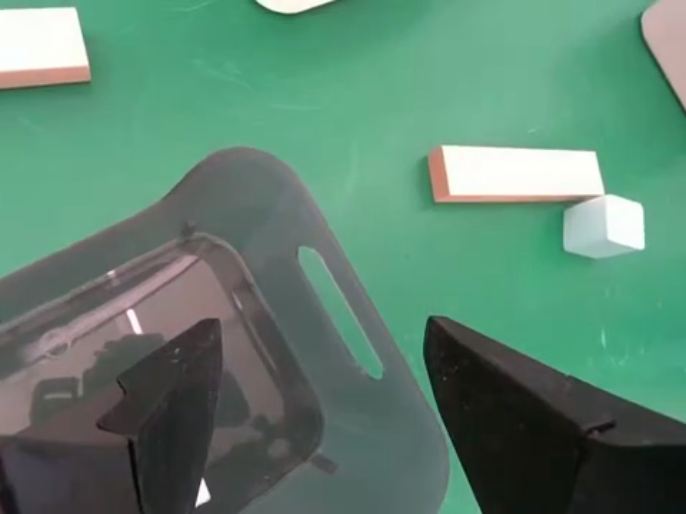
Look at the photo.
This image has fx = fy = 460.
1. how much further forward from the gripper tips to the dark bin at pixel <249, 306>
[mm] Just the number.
108
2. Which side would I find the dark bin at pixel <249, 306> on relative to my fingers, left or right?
left
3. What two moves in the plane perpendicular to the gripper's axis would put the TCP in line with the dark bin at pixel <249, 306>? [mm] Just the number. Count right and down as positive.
(-25, 42)
